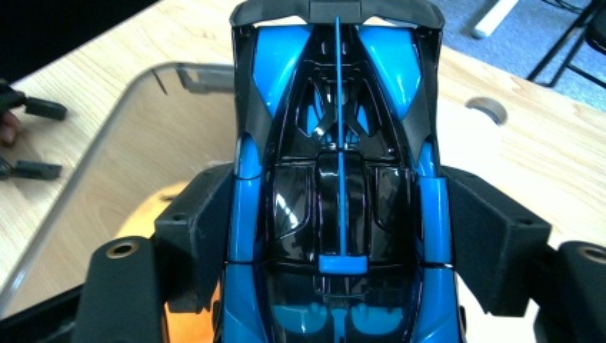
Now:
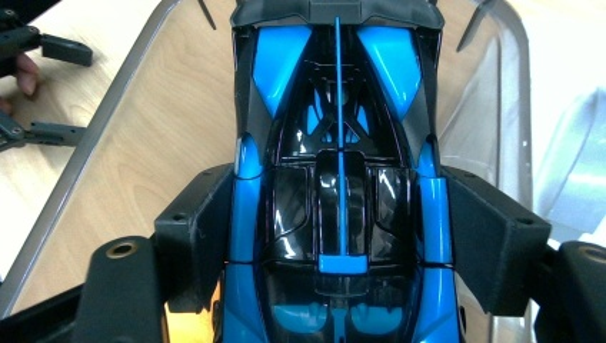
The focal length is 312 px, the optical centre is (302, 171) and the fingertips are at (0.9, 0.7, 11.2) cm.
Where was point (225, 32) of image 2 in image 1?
[176, 97]
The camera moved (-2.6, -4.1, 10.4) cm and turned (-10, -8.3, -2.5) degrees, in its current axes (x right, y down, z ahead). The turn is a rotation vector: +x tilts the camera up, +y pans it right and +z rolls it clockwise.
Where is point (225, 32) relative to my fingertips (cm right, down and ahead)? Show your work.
In image 1: (176, 97)
Lens distortion: small
Corrected for the turn = (176, 97) rotated by (10, 8.3, 2.5) degrees = (225, 37)
Disparity in y = 37 - 32 = 5 px, too small to triangulate
Depth ~ 31.4 cm
Right of the camera = (x - centre x) * depth / focal length = (225 - 302) * 31.4 / 312 = -7.7 cm
Down from the camera = (y - centre y) * depth / focal length = (32 - 171) * 31.4 / 312 = -14.0 cm
From the fingertips = (right, down, depth) - fingertips = (-7.7, -14.0, 31.4) - (0.9, 0.7, 11.2) = (-8.6, -14.7, 20.2) cm
Would the fingertips close on that exact spot? no
